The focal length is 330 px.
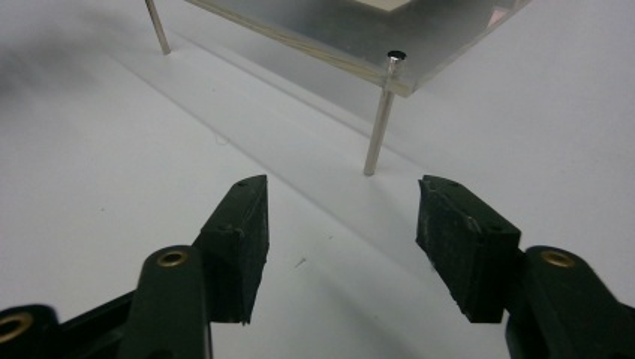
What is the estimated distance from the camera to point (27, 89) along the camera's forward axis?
0.267 metres

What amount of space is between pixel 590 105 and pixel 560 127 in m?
0.029

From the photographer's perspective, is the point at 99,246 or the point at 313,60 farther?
the point at 313,60

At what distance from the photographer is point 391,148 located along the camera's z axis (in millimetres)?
192

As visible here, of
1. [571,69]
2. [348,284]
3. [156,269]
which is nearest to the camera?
[156,269]

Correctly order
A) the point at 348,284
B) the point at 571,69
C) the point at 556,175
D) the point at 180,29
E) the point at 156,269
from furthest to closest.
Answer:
1. the point at 180,29
2. the point at 571,69
3. the point at 556,175
4. the point at 348,284
5. the point at 156,269

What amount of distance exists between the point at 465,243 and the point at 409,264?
0.278 ft

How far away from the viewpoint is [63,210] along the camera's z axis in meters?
0.189

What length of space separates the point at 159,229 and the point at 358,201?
108mm

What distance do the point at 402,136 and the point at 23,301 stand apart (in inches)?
8.53

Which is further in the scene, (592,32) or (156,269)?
(592,32)

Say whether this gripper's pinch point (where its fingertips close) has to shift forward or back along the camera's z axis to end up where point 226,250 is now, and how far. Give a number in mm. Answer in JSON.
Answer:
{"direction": "back", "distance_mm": 46}

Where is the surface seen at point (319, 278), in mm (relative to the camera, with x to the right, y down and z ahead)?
(1, 46, 151)

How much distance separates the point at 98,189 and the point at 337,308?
0.526 ft

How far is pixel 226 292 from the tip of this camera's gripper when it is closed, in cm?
5.5

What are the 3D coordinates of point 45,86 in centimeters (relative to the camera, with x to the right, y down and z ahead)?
(-22.4, -7.7, 26.7)

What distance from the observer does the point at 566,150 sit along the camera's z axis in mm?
179

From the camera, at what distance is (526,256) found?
62mm

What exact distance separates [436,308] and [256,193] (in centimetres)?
10.1

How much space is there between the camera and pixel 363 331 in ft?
0.446

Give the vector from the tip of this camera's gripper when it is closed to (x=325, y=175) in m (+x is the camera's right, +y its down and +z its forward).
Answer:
(-0.004, -0.008, 0.073)

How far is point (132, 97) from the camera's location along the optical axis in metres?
0.245

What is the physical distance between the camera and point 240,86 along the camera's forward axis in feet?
0.790

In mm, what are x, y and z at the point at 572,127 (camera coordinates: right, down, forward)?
(149, -30, 188)

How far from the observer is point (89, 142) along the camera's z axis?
22.1 centimetres

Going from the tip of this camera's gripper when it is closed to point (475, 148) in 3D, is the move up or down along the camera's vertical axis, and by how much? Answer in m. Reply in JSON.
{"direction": "up", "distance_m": 0.024}

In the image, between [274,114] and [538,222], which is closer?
[538,222]
